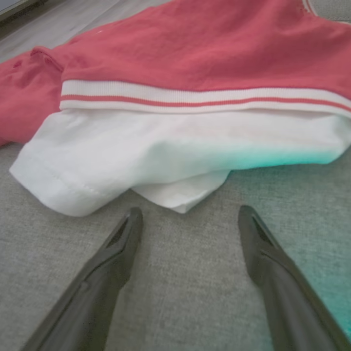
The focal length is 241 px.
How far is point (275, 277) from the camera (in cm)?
7.3
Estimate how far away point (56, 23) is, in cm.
179.0
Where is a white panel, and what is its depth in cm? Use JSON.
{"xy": [167, 156], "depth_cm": 10.0}
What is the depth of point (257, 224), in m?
0.091
